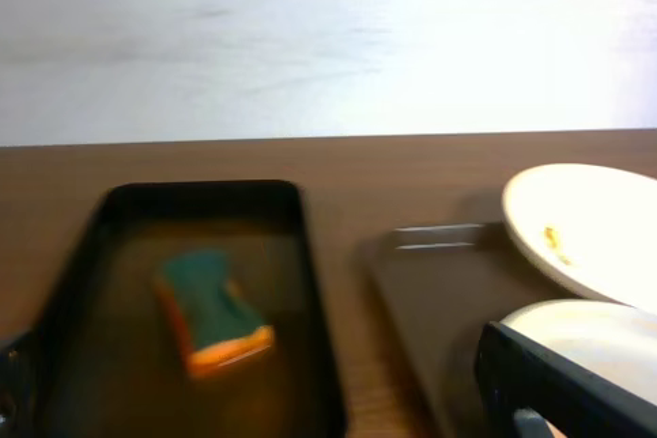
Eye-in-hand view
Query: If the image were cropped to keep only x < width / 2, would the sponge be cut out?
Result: No.
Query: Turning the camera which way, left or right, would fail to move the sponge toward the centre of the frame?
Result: Right.
